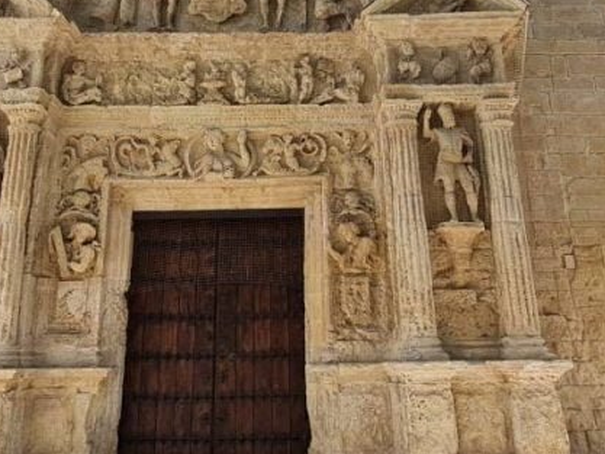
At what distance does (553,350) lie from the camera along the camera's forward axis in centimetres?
611

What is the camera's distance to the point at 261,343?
591cm

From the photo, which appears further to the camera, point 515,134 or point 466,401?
point 515,134

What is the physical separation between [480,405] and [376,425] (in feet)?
2.68

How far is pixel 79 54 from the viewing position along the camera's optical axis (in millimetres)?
6086

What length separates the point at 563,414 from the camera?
18.3 ft

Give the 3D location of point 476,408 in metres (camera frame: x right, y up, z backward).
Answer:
(1.32, -1.37, -5.10)

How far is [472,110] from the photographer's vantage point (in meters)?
5.80

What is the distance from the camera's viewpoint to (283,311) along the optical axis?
5.98 meters

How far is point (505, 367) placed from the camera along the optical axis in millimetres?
4995

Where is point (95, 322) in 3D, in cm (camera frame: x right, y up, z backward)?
(-175, -79, -544)

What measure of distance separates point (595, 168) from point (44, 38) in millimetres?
5537

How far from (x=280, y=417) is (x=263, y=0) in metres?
3.93

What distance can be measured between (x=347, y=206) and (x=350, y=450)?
1.97m

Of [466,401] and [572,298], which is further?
[572,298]

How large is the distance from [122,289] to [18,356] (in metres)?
0.99

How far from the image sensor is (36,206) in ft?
18.3

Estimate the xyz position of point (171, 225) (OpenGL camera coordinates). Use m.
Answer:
(-1.25, 0.02, -6.13)

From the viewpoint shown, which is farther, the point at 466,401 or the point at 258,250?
the point at 258,250

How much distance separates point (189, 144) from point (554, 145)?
3.72 meters

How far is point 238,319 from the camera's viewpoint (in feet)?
19.5
